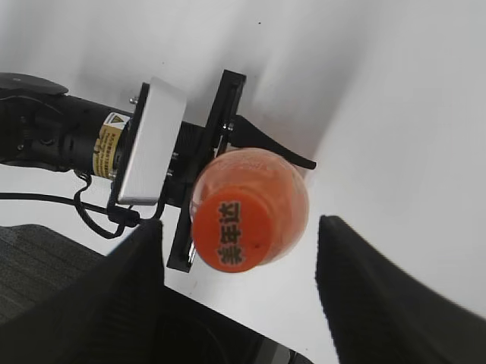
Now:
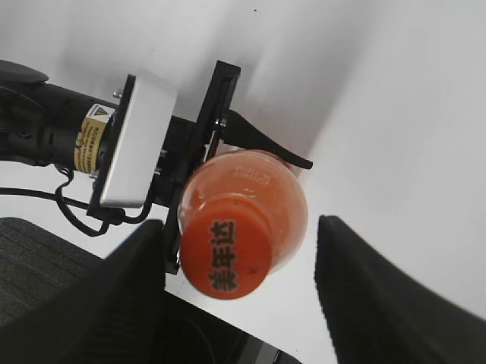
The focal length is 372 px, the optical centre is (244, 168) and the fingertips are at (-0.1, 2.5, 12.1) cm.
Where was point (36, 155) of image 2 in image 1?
[57, 161]
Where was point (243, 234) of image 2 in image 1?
[248, 214]
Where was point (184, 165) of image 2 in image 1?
[195, 167]
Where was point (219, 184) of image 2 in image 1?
[226, 175]
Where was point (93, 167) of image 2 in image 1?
[110, 170]
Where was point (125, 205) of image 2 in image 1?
[141, 201]
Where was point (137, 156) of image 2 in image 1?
[151, 156]
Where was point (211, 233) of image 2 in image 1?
[219, 213]
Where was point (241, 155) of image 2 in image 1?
[246, 152]
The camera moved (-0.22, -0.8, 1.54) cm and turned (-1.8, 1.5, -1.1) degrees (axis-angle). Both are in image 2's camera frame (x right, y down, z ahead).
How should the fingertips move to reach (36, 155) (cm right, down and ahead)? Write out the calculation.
In image 1: (57, 161)
Lens distortion: small
With the camera's turn undone = (57, 161) rotated by (1.8, -1.5, 1.1) degrees = (45, 145)
Parallax in y = 145 - 155 = -10 px
Pixels from centre = 145 - 168 = -23 px
Depth = (focal length * move down - pixels from centre * move ahead) / parallax = (372 * (-0.8) - (-23) * 1.54) / (-10) = (-297.6 - (-35.42)) / (-10) = -262.18 / (-10) = 26.2 cm
Right of the camera = (x - centre x) * depth / focal length = (36 - 244) * 26.2 / 372 = -14.6 cm
Down from the camera = (y - centre y) * depth / focal length = (155 - 168) * 26.2 / 372 = -0.9 cm
Offset = (right, down, depth) - fingertips = (-14.6, -0.9, 26.2) - (-0.1, 2.5, 12.1) = (-14.5, -3.4, 14.1) cm
Between the fingers? no
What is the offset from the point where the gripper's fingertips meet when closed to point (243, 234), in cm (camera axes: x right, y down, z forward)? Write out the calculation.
In image 1: (248, 214)
Lens distortion: small
With the camera's turn undone = (248, 214) rotated by (1.8, -1.5, 1.1) degrees = (237, 202)
Parallax in y = 202 - 234 = -32 px
Pixels from centre = 202 - 168 = 34 px
Depth = (focal length * move down - pixels from centre * move ahead) / parallax = (372 * (-0.8) - 34 * 1.54) / (-32) = (-297.6 - 52.36) / (-32) = -349.96 / (-32) = 10.9 cm
Right of the camera = (x - centre x) * depth / focal length = (243 - 244) * 10.9 / 372 = 0.0 cm
Down from the camera = (y - centre y) * depth / focal length = (234 - 168) * 10.9 / 372 = 1.9 cm
Offset = (right, down, depth) - fingertips = (0.0, 1.9, 10.9) - (-0.1, 2.5, 12.1) = (0.1, -0.6, -1.2) cm
Between the fingers? maybe
